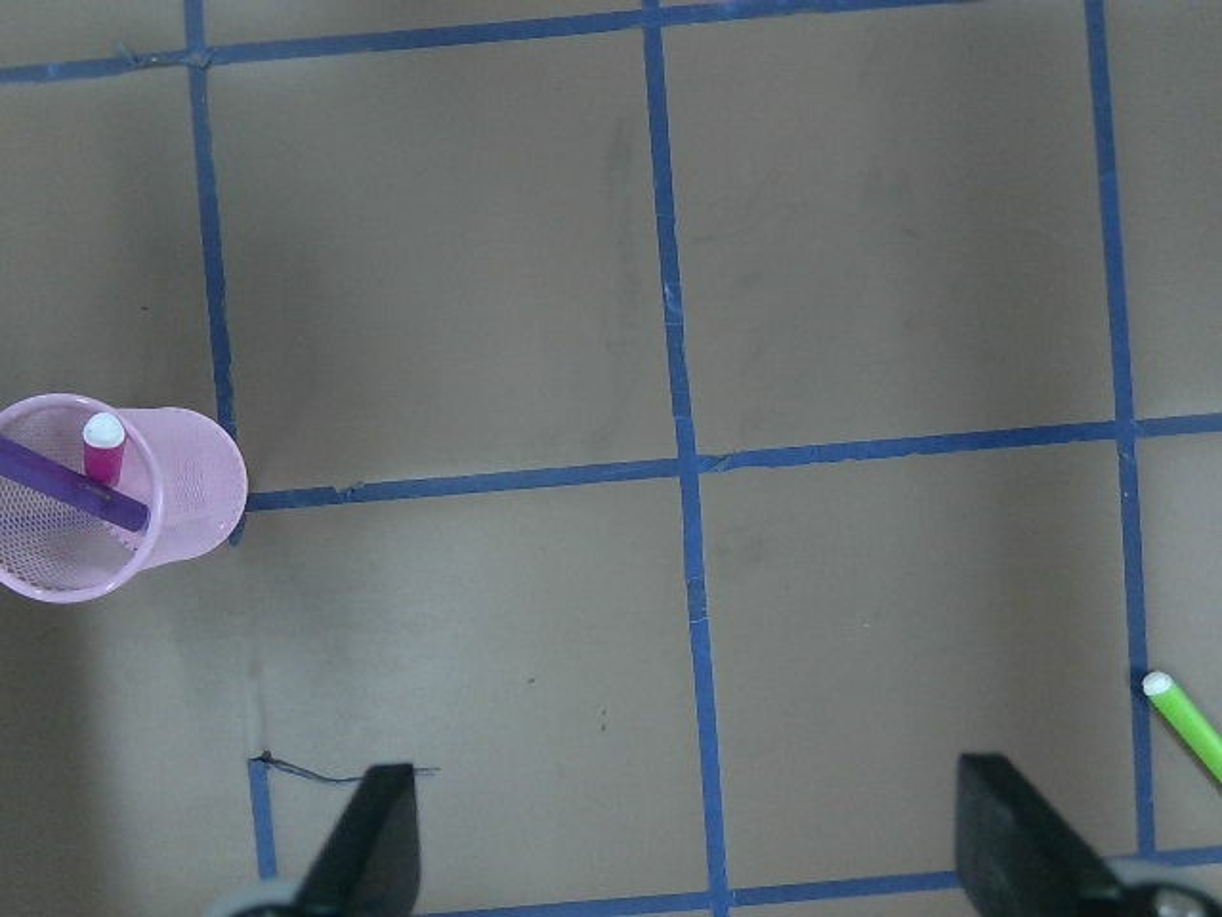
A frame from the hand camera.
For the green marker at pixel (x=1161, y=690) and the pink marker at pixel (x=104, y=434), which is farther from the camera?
That would be the green marker.
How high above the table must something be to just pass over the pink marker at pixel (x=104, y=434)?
Its top is 11.4cm up.
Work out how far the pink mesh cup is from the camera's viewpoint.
Approximately 41.3cm.
